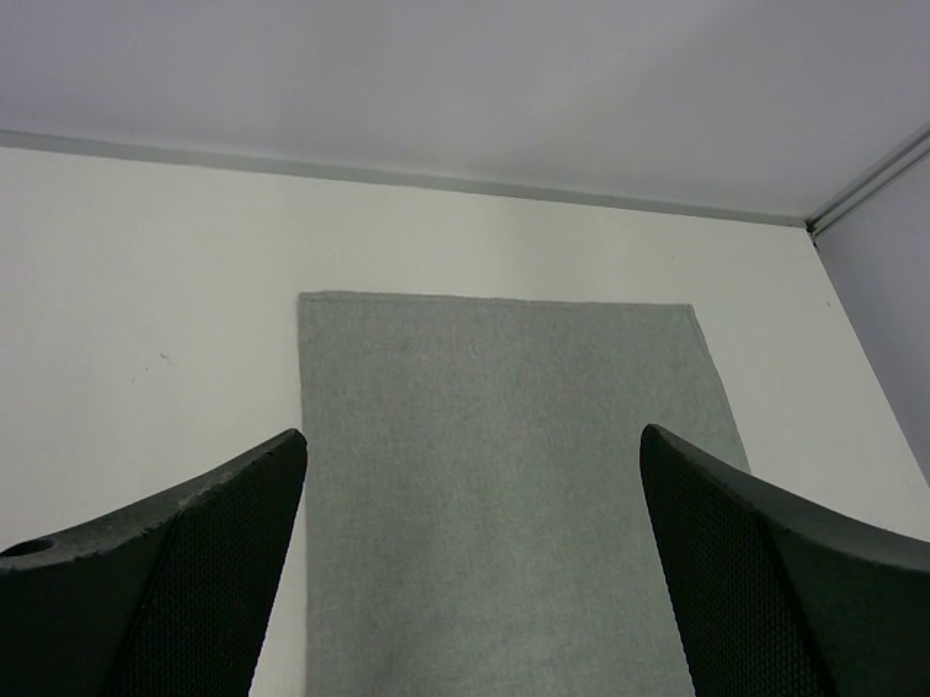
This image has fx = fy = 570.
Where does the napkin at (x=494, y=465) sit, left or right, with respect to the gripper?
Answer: Going by the photo, right.
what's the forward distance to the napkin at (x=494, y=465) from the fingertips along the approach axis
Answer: 19.1cm.
